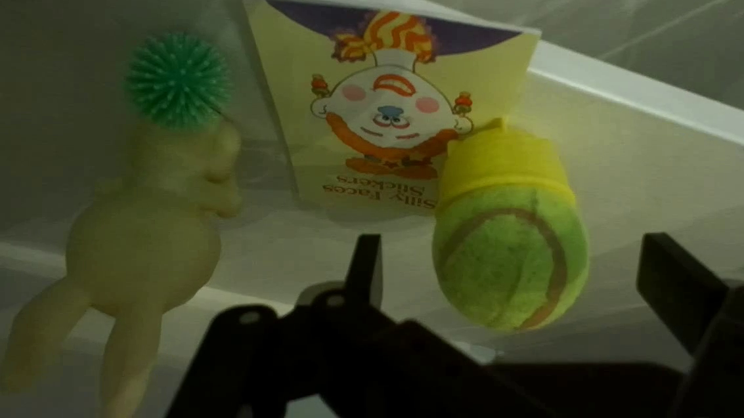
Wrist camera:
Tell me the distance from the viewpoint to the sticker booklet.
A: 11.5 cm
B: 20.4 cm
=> B
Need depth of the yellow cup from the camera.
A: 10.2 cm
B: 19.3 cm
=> B
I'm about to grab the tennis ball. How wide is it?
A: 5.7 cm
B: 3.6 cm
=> A
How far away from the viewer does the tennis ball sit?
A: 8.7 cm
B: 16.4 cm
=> B
